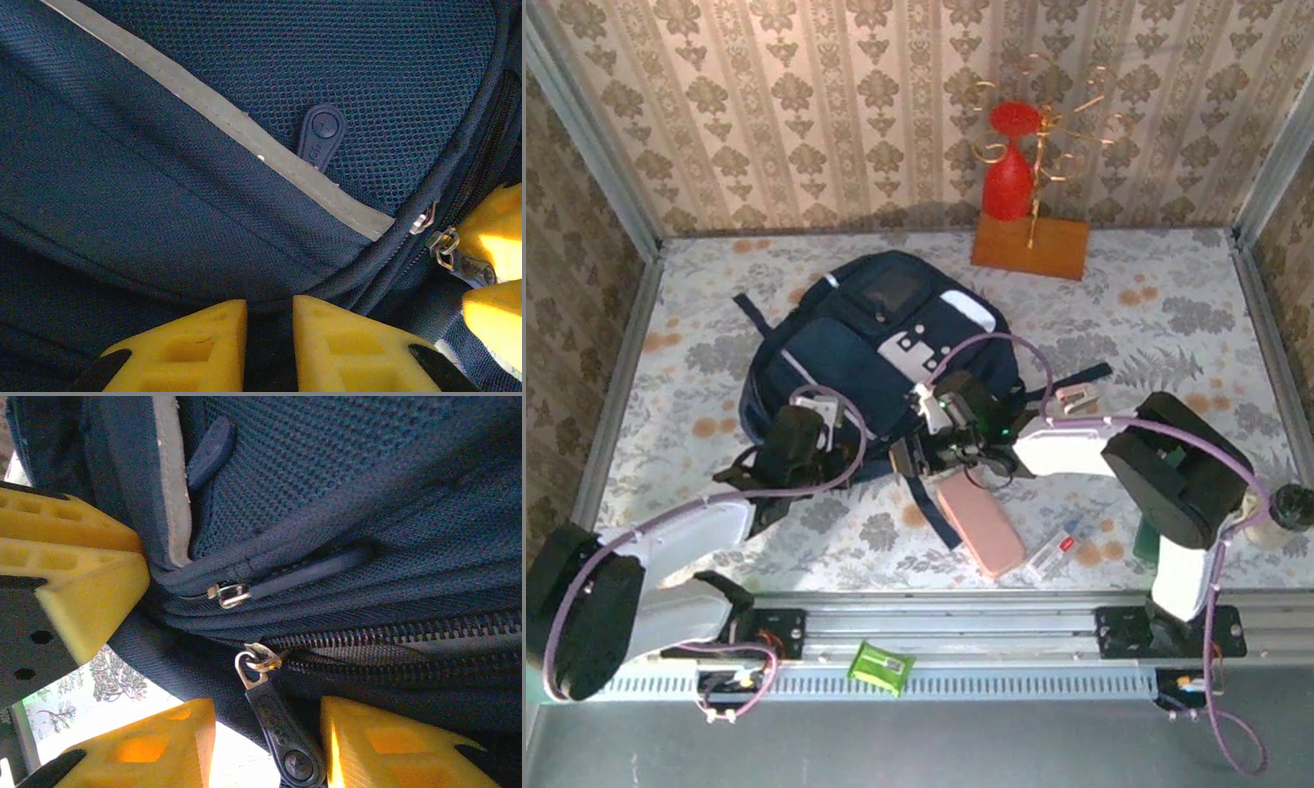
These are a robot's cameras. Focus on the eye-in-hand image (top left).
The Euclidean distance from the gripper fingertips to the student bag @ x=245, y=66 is 7.2 cm.
